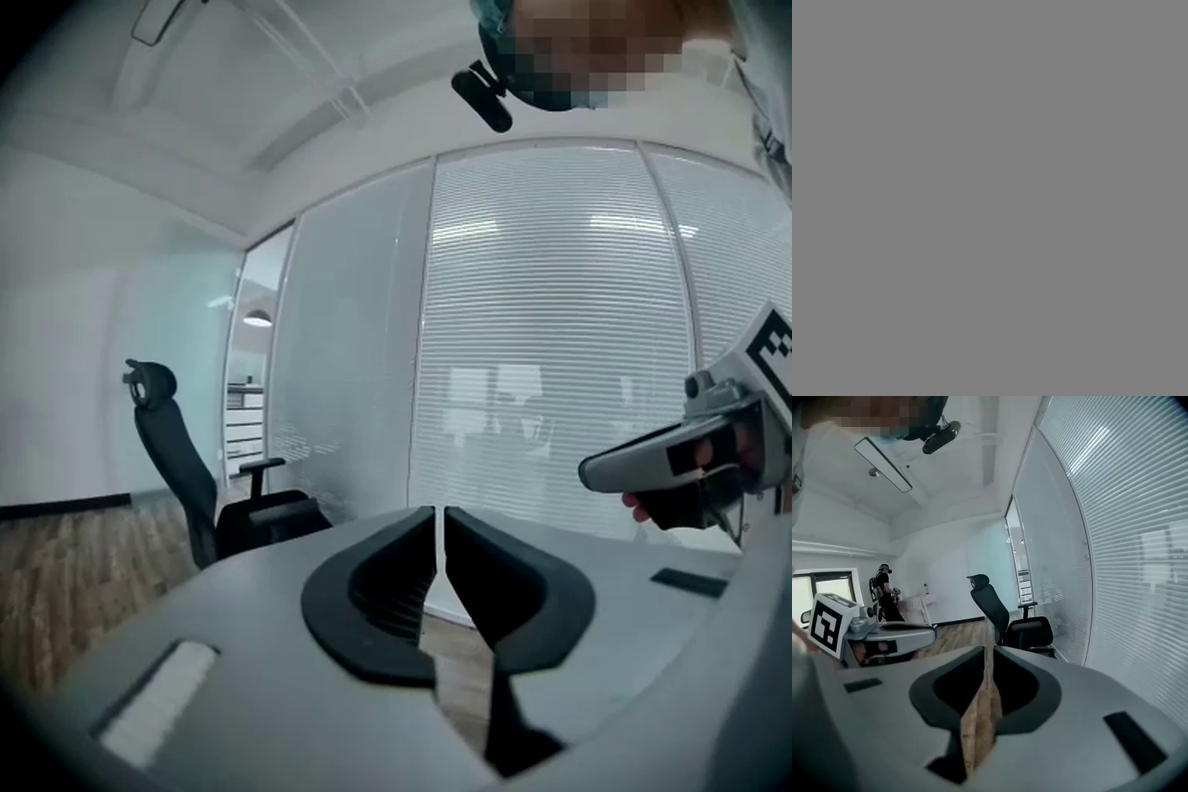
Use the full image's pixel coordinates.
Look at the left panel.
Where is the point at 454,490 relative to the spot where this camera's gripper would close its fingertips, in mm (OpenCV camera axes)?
(196, 331, 764)

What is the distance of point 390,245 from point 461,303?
53.0 centimetres

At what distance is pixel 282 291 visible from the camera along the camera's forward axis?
1.538 meters

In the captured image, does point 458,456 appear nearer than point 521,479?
No

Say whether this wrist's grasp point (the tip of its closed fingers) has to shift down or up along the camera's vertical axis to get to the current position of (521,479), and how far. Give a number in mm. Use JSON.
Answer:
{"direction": "down", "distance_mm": 259}

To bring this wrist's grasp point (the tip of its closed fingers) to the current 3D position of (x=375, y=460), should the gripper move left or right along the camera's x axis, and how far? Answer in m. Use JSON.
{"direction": "left", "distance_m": 0.128}

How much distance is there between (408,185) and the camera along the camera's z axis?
1.032m

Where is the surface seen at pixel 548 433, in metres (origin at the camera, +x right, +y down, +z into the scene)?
(0.524, 0.136, 0.695)

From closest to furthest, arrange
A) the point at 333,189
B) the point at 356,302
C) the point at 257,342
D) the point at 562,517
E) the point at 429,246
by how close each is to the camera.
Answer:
the point at 562,517
the point at 429,246
the point at 356,302
the point at 333,189
the point at 257,342

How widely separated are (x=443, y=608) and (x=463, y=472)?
2.384 ft

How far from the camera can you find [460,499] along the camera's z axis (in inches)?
33.74

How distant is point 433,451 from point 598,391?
25.86 inches

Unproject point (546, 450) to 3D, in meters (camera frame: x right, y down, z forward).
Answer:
(0.521, 0.197, 0.695)

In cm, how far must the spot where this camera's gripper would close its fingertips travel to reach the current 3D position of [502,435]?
76.7

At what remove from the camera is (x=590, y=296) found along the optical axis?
2.018 feet

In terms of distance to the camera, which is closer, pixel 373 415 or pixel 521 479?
pixel 521 479

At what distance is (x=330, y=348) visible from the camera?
123.9 centimetres

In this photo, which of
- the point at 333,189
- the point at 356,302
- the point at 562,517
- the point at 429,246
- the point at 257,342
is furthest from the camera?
the point at 257,342

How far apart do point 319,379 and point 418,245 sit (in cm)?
85.5

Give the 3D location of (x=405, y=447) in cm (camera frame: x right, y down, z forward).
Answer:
(4.0, 22.1, 98.3)

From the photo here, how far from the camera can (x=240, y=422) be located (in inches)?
96.24

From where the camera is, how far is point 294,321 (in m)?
1.427

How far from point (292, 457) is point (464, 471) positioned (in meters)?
1.058

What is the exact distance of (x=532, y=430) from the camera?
0.724 metres

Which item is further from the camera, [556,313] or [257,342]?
[257,342]

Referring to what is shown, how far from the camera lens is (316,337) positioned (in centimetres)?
130.5

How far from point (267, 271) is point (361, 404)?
6.767 ft
